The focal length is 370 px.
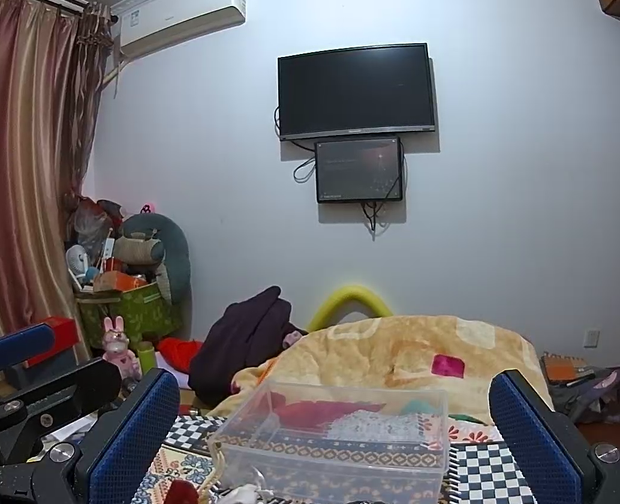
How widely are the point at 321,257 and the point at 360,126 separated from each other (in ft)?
2.169

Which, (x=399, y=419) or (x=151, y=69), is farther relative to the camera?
(x=151, y=69)

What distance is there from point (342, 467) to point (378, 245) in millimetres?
1481

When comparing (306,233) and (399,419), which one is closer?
(399,419)

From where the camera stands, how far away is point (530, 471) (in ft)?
0.234

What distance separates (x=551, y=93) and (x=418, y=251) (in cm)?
106.9

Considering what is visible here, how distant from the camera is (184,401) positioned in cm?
108.5

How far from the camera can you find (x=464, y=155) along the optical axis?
1.584 metres

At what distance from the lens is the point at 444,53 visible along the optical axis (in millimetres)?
1537

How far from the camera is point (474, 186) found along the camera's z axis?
158.9cm

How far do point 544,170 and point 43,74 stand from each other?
2736 millimetres

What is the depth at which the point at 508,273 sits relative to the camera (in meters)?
1.594

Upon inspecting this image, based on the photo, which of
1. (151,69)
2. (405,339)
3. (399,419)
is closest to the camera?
(399,419)

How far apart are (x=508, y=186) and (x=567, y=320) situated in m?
0.757

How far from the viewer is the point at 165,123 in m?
1.977

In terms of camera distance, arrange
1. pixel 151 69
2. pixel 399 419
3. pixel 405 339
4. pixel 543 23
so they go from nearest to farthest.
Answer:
pixel 399 419, pixel 405 339, pixel 543 23, pixel 151 69

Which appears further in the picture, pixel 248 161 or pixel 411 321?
pixel 248 161

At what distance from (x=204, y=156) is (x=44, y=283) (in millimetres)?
1115

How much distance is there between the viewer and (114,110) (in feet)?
6.792

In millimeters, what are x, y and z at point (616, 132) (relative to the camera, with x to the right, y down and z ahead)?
(1535, -641, 1333)

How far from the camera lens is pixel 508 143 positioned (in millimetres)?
1515

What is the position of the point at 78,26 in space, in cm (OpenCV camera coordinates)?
(-156.4, -151.6, 177.2)

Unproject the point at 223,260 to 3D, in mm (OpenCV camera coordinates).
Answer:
(-468, 44, 1970)
